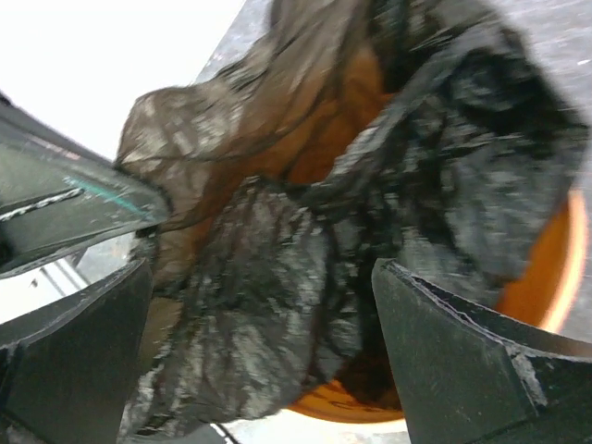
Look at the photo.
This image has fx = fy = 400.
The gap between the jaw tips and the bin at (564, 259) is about 153 millimeters.
